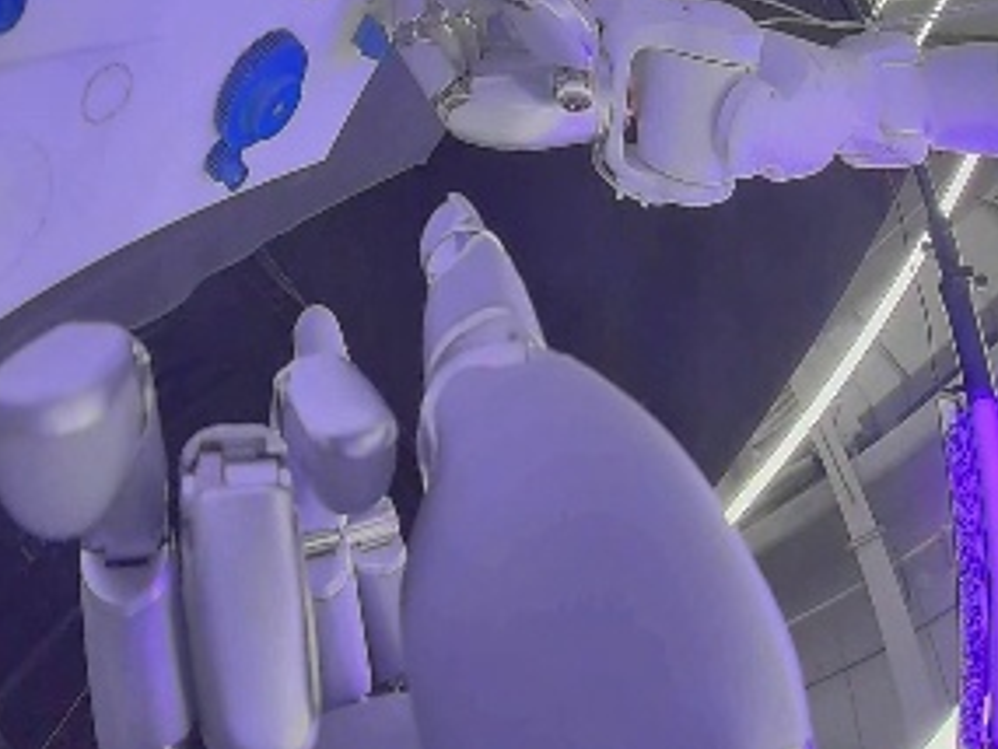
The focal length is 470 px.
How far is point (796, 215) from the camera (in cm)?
104.5
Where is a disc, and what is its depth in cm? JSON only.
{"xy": [260, 96], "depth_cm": 21.6}
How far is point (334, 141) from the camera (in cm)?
39.8
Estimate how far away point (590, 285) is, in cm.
106.1
